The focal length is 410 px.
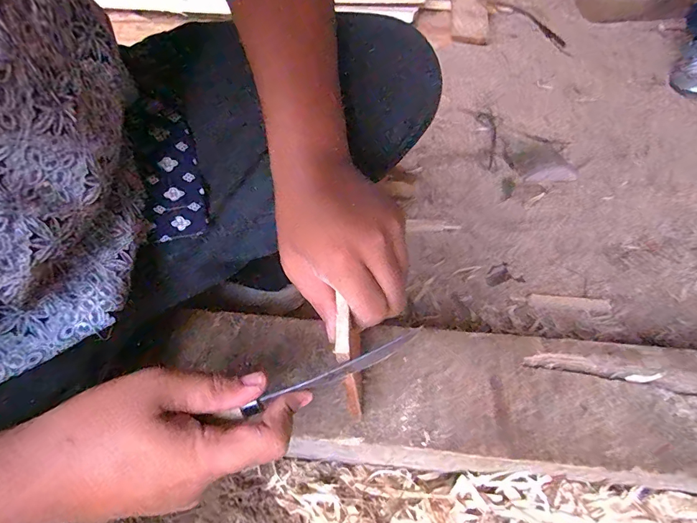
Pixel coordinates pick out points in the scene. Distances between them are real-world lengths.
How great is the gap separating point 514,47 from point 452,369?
3.950 feet

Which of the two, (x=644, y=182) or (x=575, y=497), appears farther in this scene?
(x=644, y=182)

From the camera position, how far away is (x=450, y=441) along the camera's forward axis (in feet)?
1.170

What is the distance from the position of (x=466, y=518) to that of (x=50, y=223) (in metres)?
0.405

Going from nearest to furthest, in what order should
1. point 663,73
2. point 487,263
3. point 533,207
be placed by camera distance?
point 487,263 → point 533,207 → point 663,73

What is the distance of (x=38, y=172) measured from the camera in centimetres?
21.0

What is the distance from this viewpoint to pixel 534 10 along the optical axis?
4.999 ft

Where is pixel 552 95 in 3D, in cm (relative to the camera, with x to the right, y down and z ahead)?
(53.8, -43.7, 107.1)

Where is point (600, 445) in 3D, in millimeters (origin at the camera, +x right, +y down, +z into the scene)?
(219, 160, 354)

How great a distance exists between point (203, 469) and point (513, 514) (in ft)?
1.003

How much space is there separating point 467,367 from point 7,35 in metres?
0.393

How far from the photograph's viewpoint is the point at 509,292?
2.099 feet

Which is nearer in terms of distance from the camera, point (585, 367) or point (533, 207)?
point (585, 367)

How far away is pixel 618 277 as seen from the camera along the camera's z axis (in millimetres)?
667

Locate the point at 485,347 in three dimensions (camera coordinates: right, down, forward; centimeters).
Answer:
(13.6, 8.5, 40.3)

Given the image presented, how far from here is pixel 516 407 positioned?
372mm

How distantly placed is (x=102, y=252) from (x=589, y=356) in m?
0.434

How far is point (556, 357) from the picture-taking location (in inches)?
15.82

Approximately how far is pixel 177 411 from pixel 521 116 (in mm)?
1068

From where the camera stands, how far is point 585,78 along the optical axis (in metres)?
1.120

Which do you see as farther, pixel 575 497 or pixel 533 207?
pixel 533 207

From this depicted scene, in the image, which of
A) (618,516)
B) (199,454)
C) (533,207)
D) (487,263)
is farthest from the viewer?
(533,207)

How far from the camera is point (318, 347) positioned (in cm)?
40.0
